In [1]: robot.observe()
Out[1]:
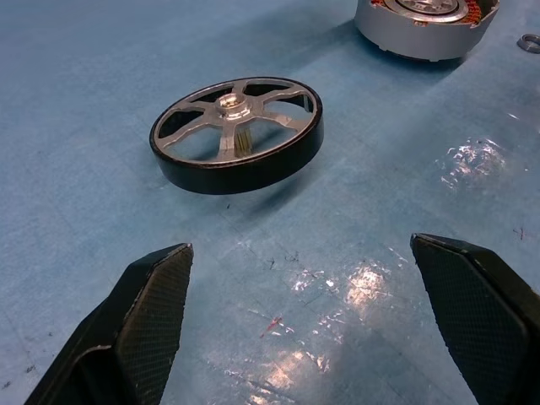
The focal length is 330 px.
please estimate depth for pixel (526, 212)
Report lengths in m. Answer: 0.169 metres
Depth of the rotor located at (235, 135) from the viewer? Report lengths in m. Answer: 0.145 metres
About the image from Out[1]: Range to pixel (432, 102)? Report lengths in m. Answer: 0.213 metres
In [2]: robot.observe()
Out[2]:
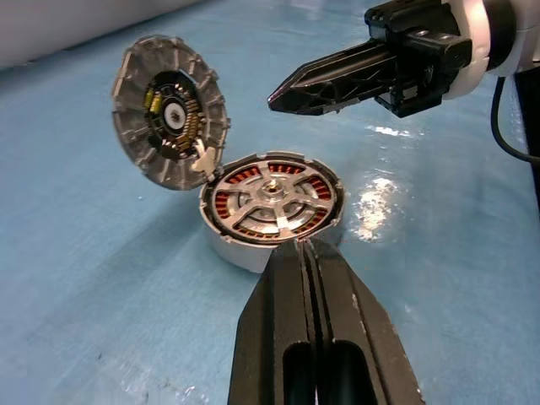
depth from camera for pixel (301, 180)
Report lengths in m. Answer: 0.225 metres
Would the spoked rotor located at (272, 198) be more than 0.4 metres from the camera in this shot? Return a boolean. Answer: false
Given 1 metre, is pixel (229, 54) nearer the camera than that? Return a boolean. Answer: true
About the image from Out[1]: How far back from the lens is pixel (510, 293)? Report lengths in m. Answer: 0.065 metres
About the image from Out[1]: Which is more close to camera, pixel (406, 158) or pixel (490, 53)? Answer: pixel (406, 158)
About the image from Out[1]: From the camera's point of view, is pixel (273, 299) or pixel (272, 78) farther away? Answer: pixel (272, 78)
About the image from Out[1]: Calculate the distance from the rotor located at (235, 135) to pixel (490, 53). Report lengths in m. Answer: 0.230 metres
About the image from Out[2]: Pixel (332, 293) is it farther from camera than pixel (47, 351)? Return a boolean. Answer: false
